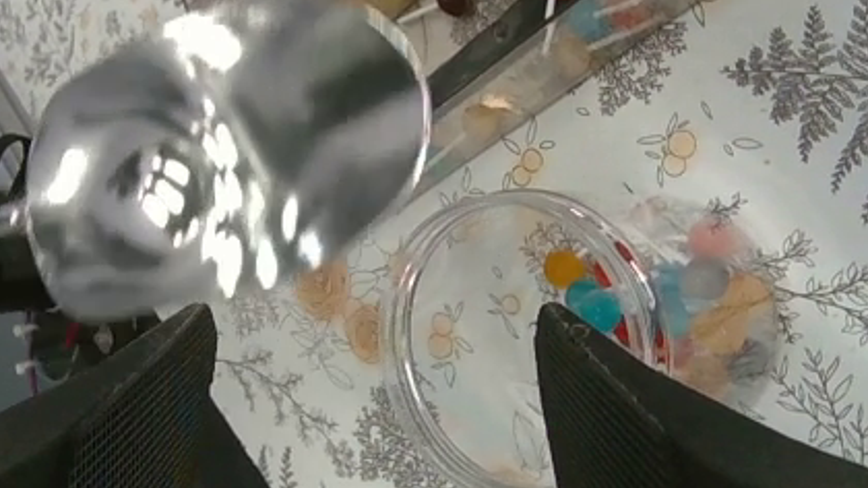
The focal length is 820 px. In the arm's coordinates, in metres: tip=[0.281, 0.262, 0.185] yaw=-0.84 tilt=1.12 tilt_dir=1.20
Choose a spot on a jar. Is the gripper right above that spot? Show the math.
Jar: pixel (672, 280)
Where the gripper would land: (697, 295)
Gap right in the image ≈ -0.009 m
Gap up in the image ≈ 0.004 m
Image right, in the arm's axes = (cos(yaw), sin(yaw)) = (cos(-0.84), sin(-0.84)) = (0.667, -0.745)
Image up, in the arm's axes = (-sin(yaw), cos(yaw)) = (0.745, 0.667)
Move = gap right · image right + gap up · image up = -0.009 · (0.667, -0.745) + 0.004 · (0.745, 0.667) = (-0.003, 0.009) m
New position = tip + move = (0.281, 0.262) + (-0.003, 0.009) = (0.278, 0.271) m
Distance to move = √((-0.003)² + 0.009²) = 0.009 m
Lined up (within 0.02 m)? 0.009 < 0.02, so yes
